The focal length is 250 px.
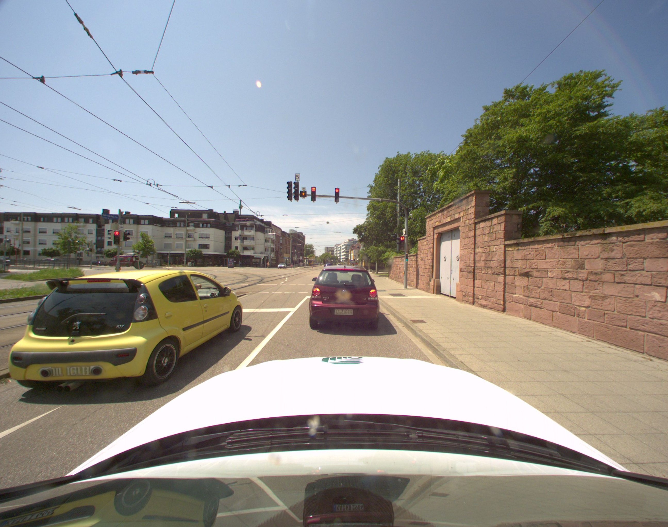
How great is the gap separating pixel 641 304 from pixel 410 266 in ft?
41.3

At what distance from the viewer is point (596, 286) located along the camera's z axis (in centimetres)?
449

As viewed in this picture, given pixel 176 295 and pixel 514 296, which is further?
pixel 514 296

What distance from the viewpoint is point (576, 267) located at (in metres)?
4.88

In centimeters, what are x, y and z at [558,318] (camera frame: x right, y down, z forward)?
(462, 117, 526)

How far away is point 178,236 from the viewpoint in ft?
213

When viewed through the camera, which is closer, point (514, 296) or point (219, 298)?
point (219, 298)

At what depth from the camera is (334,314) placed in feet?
17.6

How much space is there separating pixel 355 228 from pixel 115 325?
87.0 feet

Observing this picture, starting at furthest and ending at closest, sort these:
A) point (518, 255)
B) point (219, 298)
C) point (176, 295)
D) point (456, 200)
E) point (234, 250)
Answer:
point (234, 250) > point (456, 200) > point (518, 255) > point (219, 298) > point (176, 295)

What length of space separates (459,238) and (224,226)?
7283cm

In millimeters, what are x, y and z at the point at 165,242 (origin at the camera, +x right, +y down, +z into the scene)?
(-45403, -5206, 65576)

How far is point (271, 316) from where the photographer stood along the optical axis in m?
6.94

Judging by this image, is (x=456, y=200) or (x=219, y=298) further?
(x=456, y=200)

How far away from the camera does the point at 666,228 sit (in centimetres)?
352

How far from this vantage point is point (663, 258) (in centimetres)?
356

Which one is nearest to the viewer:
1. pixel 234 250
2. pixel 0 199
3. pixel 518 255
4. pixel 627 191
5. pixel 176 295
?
pixel 176 295

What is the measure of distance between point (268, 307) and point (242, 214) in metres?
72.7

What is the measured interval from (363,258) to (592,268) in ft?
158

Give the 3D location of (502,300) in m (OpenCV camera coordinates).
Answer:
(4.57, 1.05, 6.95)

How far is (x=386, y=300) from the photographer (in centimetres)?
959

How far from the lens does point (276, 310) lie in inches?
313

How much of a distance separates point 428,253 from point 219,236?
221 ft
